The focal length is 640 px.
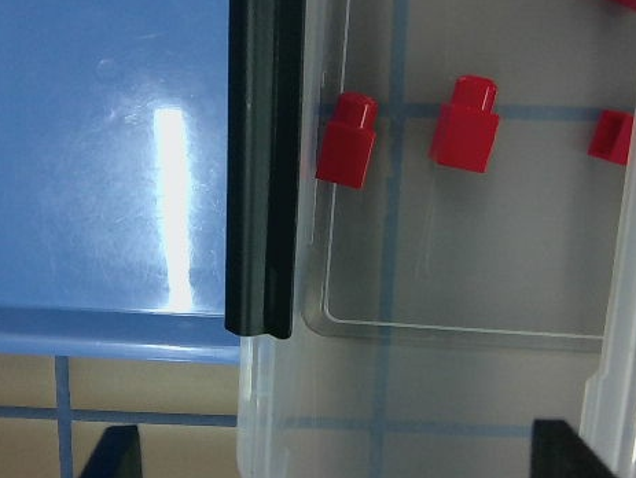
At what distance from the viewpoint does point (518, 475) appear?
48.1cm

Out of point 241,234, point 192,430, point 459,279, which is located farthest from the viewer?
point 192,430

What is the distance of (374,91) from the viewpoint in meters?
0.41

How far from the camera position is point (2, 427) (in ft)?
1.54

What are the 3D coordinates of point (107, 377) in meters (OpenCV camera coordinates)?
(-0.152, 0.100, 0.459)

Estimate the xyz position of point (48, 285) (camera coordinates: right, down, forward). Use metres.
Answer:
(-0.187, 0.032, 0.436)

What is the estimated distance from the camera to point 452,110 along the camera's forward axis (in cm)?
37.5

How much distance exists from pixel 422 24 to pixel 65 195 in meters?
0.26

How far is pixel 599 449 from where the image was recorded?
12.02 inches

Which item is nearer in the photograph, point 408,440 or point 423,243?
point 423,243

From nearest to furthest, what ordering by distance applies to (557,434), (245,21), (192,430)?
(557,434)
(245,21)
(192,430)

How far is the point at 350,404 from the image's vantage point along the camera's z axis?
46.3cm

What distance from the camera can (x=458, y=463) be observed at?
0.48 metres

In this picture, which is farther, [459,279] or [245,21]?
[459,279]

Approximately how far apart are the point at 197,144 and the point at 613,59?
0.27 metres

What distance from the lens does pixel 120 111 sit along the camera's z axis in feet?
1.34

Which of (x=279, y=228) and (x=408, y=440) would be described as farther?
(x=408, y=440)

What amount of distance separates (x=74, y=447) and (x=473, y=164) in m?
0.35

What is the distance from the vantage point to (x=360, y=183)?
386 millimetres

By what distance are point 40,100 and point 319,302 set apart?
0.752 ft

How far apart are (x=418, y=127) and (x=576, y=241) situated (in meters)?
0.13

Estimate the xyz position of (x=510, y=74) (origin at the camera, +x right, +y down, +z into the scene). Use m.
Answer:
(0.122, -0.104, 0.407)

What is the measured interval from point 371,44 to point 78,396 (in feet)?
1.06
